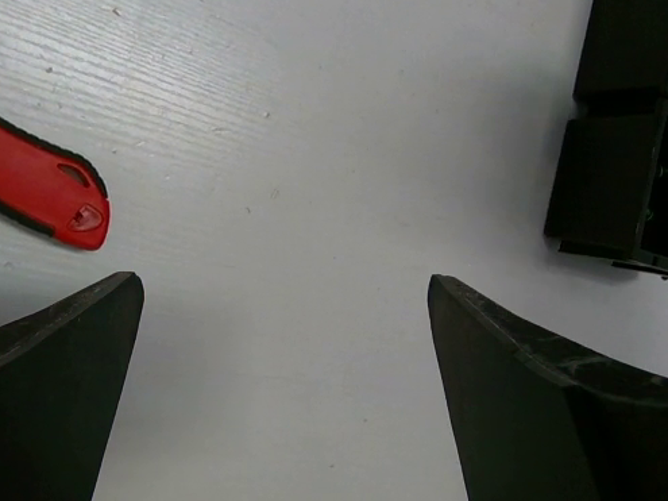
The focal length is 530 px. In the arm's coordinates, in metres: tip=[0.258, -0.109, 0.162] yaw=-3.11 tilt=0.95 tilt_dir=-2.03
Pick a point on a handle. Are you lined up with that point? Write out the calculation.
Handle: pixel (34, 181)
Spot straight below the gripper: (135, 239)
Offset right in the image ~ -0.049 m
Offset up in the image ~ 0.031 m
Image right, in the arm's axes = (cos(yaw), sin(yaw)) = (cos(-3.11), sin(-3.11)) = (-1.000, -0.032)
Image up, in the arm's axes = (-sin(yaw), cos(yaw)) = (0.032, -1.000)
Move = offset right * image right + offset up * image up = -0.049 * (-1.000, -0.032) + 0.031 * (0.032, -1.000) = (0.050, -0.029) m
Goal = tip + move = (0.258, -0.109) + (0.050, -0.029) = (0.308, -0.138) m
Distance to move = sqrt(0.050**2 + (-0.029)**2) = 0.058 m
Lined up (within 0.02 m)? 0.058 >= 0.02, so no
